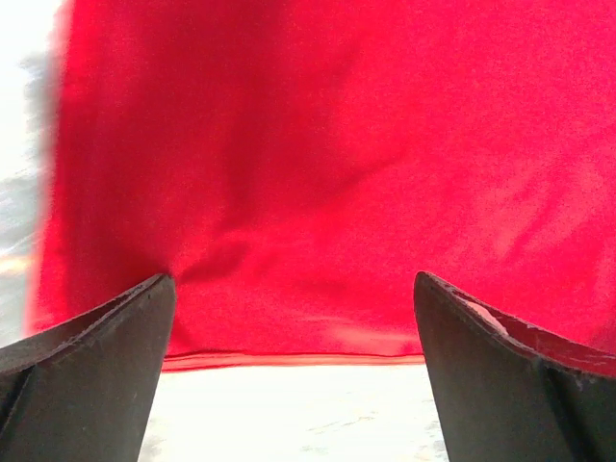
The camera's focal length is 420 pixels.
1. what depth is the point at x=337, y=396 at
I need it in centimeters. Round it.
roughly 22 centimeters
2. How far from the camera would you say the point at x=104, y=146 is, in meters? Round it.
roughly 0.12 meters
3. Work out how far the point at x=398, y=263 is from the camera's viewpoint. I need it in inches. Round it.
roughly 7 inches
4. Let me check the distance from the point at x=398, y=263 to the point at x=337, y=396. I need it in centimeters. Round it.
roughly 9 centimeters
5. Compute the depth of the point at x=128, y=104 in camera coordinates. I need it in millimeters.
roughly 115 millimeters
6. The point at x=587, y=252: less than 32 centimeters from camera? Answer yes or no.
yes
